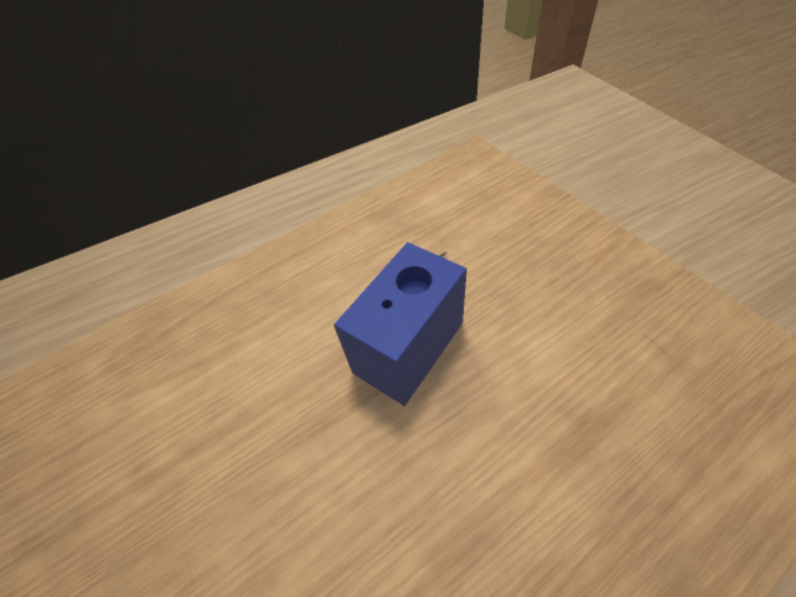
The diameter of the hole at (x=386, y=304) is 0.7 cm.
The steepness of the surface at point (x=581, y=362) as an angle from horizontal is 0 deg.
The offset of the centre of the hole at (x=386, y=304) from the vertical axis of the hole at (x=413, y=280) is 2.6 cm.
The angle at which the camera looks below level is 53 deg.
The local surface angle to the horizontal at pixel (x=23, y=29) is 90 deg.
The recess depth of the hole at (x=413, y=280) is 1.6 cm.
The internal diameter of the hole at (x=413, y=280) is 2.5 cm.
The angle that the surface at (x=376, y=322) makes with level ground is 0 deg.
